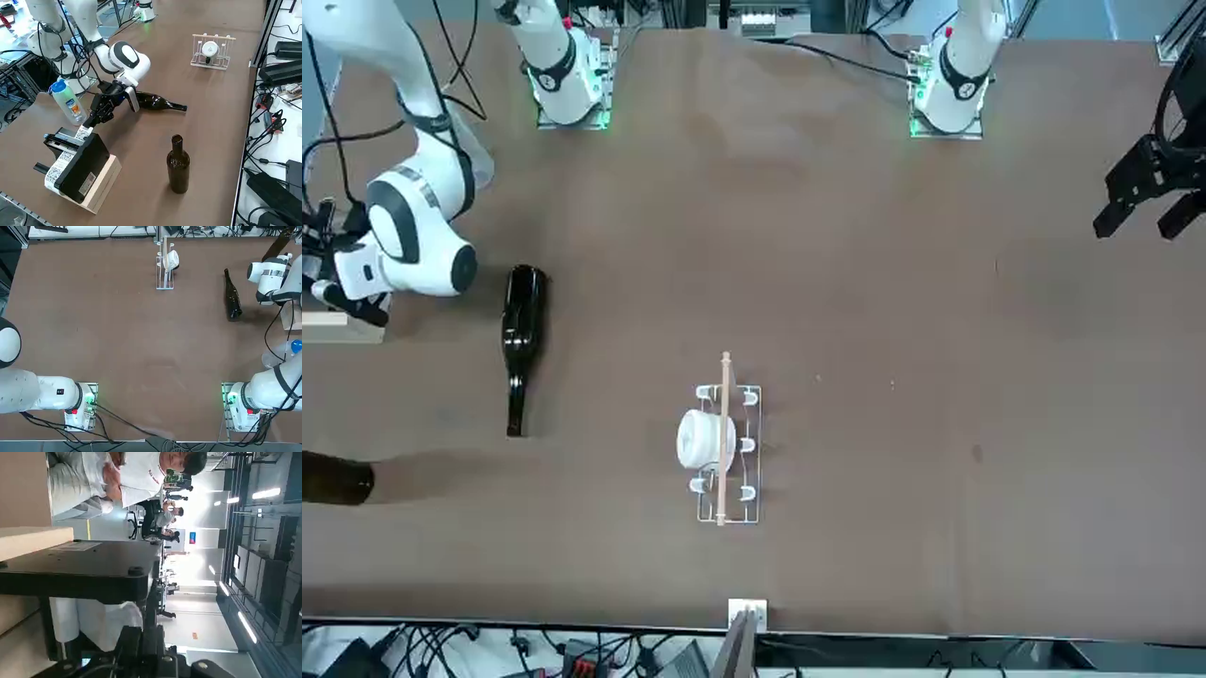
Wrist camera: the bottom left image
the seated person at (120, 469) camera distance = 1.2 meters.
depth of the surface at (260, 464) = 5.8 meters.
the surface at (95, 457) depth estimate = 1.1 meters.
est. distance the surface at (242, 529) to the surface at (95, 457) = 6.4 meters.
the surface at (242, 529) range from camera = 6.5 meters.
the surface at (243, 508) depth estimate = 6.5 meters.
the surface at (281, 662) camera range = 3.9 meters.
